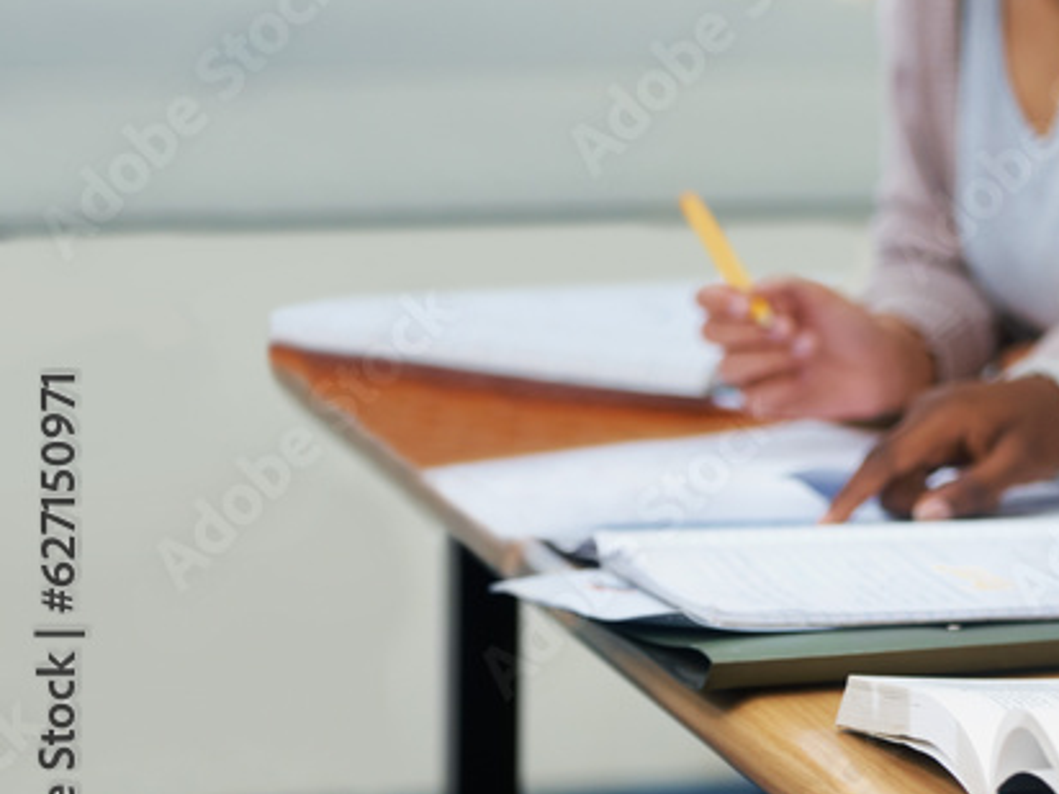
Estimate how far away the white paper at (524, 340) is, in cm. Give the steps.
Opposite edges: (269, 340), (707, 340)
Real size ≈ 22.5 cm
Apparent size = 707 − 269 = 438 px
Focal length ≈ 6070 px
Depth = focal length × real size ÷ apparent size = 6070 × 22.5 ÷ 438 = 311.8 cm
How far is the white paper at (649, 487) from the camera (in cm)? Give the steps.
Opposite edges: (435, 493), (873, 441)
Real size ≈ 19.9 cm
Apparent size = √((873 − 435)² + (493 − 441)²) = 441 px
Depth = focal length × real size ÷ apparent size = 6070 × 19.9 ÷ 441 = 273.9 cm
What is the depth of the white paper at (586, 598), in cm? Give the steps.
Opposite edges: (514, 578), (678, 622)
Real size ≈ 6.9 cm
Apparent size = √((678 − 514)² + (622 − 578)²) = 170 px
Depth = focal length × real size ÷ apparent size = 6070 × 6.9 ÷ 170 = 246.4 cm
